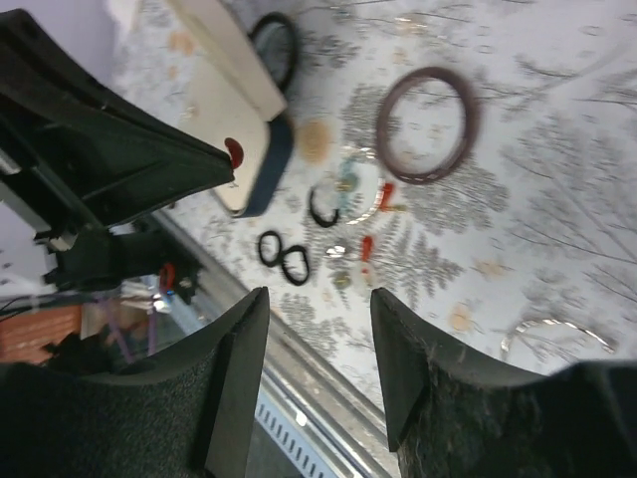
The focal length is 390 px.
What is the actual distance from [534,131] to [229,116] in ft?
0.868

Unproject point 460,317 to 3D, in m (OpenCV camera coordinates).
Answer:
(0.095, 0.050, 0.266)

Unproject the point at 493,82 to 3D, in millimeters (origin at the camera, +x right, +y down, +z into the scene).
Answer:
(105, -99, 236)

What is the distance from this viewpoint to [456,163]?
25.3cm

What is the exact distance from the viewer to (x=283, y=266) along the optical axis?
1.281 ft

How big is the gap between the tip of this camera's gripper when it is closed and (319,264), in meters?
0.206

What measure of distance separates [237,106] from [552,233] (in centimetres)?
28.2

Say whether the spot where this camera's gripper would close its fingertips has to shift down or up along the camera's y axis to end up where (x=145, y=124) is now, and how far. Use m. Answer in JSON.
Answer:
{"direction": "up", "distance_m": 0.081}

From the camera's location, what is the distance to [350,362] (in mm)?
341

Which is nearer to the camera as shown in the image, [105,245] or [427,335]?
[427,335]

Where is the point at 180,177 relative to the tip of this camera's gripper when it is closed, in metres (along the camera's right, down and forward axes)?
(-0.078, -0.055, 0.066)

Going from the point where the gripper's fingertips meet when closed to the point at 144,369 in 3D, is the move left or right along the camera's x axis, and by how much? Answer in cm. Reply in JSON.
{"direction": "left", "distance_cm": 3.1}

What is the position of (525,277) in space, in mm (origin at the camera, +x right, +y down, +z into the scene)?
(123, 21, 235)

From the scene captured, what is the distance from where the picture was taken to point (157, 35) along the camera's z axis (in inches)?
20.97

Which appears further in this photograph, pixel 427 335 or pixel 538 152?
pixel 538 152

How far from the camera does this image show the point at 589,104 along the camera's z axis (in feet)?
0.669

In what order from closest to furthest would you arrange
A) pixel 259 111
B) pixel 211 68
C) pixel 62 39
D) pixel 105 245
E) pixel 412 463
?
pixel 412 463 < pixel 259 111 < pixel 211 68 < pixel 105 245 < pixel 62 39

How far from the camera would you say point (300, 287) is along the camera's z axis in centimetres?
37.7

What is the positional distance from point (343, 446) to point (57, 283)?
0.364 meters

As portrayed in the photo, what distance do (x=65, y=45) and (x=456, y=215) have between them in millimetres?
700

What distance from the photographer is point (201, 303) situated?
0.516 meters

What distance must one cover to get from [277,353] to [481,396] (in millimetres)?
385

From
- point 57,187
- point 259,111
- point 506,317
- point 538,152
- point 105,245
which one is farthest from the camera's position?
point 105,245

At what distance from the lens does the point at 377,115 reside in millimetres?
295

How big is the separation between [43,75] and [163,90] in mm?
392

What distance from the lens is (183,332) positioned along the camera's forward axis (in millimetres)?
563

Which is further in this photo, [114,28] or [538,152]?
[114,28]
